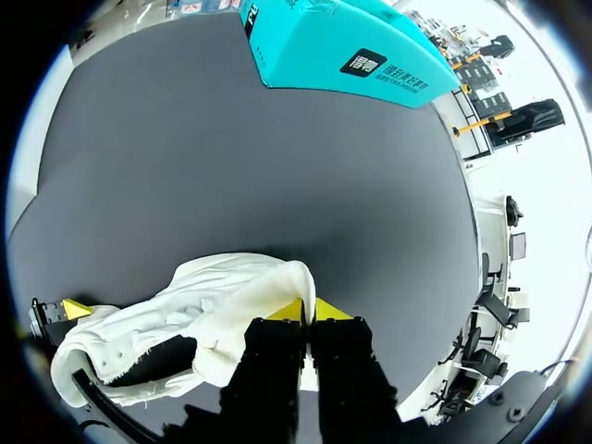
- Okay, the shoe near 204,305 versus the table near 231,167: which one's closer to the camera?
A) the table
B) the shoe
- B) the shoe
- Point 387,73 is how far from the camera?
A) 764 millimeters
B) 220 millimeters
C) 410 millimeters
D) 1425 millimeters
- B) 220 millimeters
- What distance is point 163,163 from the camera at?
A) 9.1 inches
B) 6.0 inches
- B) 6.0 inches
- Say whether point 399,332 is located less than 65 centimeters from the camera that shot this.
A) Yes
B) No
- A) Yes
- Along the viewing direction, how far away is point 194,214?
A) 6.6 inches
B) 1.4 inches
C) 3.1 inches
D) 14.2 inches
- A) 6.6 inches
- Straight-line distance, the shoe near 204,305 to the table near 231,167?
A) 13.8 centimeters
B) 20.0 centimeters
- A) 13.8 centimeters
